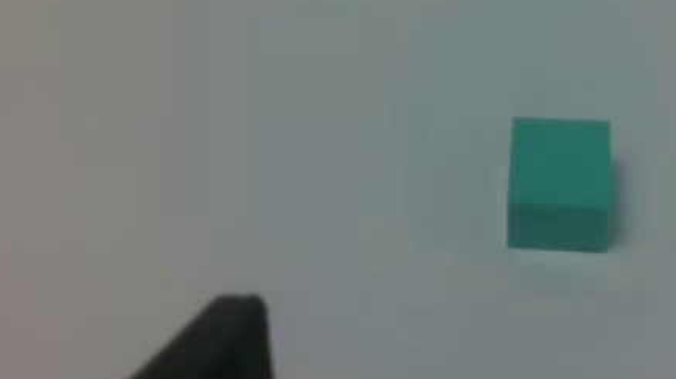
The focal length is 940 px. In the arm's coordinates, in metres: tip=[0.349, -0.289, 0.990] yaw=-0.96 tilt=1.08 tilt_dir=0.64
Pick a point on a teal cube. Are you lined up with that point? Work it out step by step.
Teal cube: pixel (560, 184)
Where the gripper would land, going straight down: below the picture
Gap right in the picture ≈ 0.032 m
Gap up in the picture ≈ 0.152 m
Picture right, in the arm's axes = (cos(yaw), sin(yaw)) = (cos(-0.96), sin(-0.96)) = (0.574, -0.819)
Picture up, in the arm's axes = (-sin(yaw), cos(yaw)) = (0.819, 0.574)
Move = gap right · picture right + gap up · picture up = 0.032 · (0.574, -0.819) + 0.152 · (0.819, 0.574) = (0.143, 0.061) m
Target = tip + move = (0.349, -0.289) + (0.143, 0.061) = (0.492, -0.228) m
Length of the move = √(0.143² + 0.061²) = 0.155 m
Lined up (within 0.02 m)? 0.155 ≥ 0.02, so no
